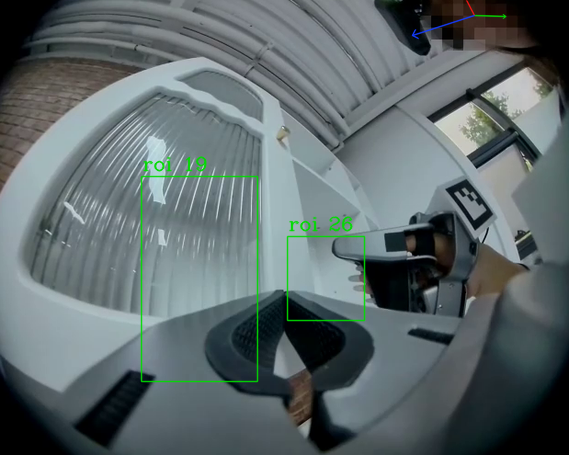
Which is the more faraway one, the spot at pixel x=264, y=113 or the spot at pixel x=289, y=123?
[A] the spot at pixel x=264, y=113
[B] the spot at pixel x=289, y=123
B
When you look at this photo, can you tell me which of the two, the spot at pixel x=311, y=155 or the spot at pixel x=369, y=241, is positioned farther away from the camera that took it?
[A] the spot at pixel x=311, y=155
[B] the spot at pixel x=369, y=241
A
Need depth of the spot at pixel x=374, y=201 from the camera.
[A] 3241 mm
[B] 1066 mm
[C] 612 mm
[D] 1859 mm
B
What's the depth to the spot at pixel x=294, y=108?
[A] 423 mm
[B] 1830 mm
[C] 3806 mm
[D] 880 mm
D
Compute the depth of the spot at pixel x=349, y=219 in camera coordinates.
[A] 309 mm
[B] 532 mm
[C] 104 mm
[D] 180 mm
B
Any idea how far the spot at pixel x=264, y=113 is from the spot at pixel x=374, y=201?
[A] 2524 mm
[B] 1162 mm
B
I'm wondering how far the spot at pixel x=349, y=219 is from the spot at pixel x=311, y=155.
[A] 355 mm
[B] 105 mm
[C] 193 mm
A
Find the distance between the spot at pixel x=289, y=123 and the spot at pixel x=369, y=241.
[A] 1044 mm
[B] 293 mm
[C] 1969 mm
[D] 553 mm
D
